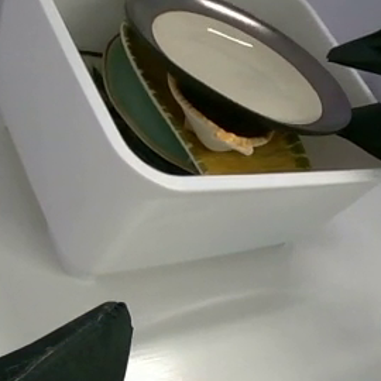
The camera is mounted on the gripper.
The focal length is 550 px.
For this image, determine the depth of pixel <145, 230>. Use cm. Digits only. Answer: 40.5
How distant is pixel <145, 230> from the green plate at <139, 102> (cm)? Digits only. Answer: 12.8
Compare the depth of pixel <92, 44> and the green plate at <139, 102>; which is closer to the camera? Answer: green plate at <139, 102>
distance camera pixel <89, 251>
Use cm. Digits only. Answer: 43.1
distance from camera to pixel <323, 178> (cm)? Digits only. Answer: 43.0
